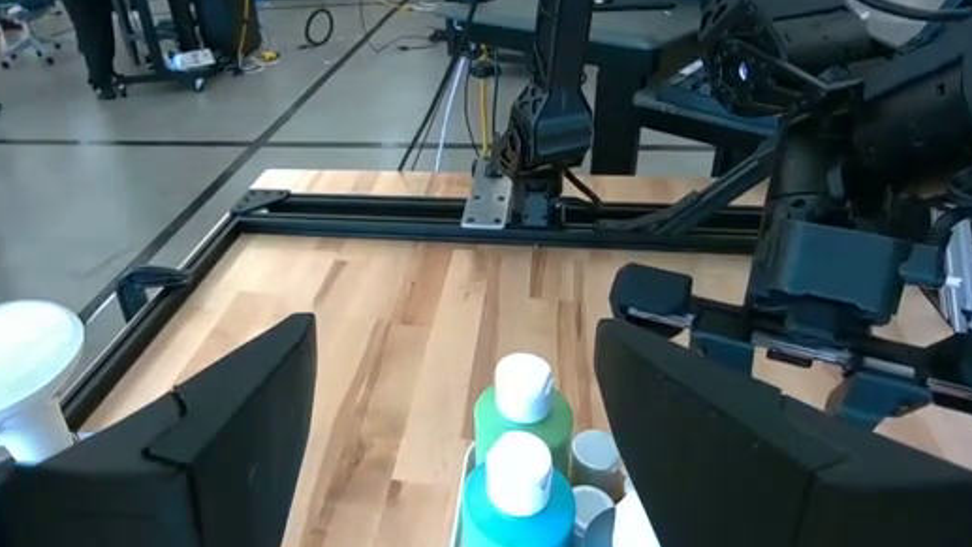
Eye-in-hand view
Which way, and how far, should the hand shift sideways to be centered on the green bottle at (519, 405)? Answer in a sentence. Measured left/right from the fingertips, the green bottle at (519, 405) sits 45 millimetres right.
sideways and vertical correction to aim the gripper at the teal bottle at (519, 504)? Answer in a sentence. Aiming the tool tip at the teal bottle at (519, 504) without moving forward requires 38 millimetres right and 133 millimetres down.
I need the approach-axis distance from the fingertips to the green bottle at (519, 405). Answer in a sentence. The along-axis distance from the fingertips to the green bottle at (519, 405) works out to 147 millimetres.
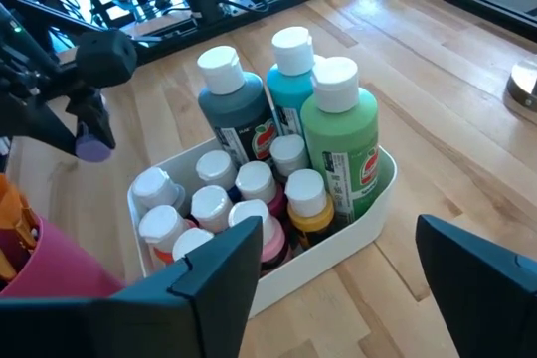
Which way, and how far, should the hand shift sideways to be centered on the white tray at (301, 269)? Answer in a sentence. Measured left/right from the fingertips, the white tray at (301, 269) sits 23 millimetres left.
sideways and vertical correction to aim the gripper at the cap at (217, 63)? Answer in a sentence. Aiming the tool tip at the cap at (217, 63) without moving forward requires 77 millimetres left and 50 millimetres up.
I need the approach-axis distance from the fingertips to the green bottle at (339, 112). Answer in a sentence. The along-axis distance from the fingertips to the green bottle at (339, 112) works out to 102 millimetres.
